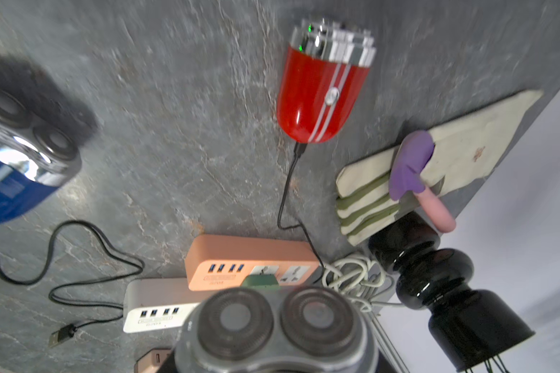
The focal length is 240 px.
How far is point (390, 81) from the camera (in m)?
0.202
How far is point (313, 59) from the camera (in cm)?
13.8
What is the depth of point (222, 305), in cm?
6.6
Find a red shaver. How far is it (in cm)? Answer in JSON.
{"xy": [321, 96], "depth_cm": 15.2}
